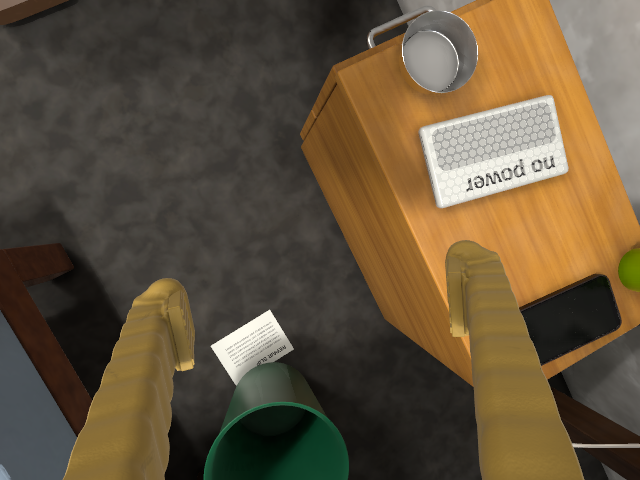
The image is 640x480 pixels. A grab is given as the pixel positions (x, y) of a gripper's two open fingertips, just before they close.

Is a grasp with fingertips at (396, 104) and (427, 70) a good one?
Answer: Yes

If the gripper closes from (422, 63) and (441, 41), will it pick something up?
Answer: No

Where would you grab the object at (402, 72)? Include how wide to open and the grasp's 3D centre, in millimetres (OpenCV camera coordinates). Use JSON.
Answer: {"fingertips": [[399, 94], [418, 75]], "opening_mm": 31, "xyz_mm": [99, -173, 457]}

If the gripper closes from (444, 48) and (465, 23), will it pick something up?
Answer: Yes

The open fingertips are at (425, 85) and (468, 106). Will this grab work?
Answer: No

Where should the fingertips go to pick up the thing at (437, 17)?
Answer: [[438, 50], [476, 29]]

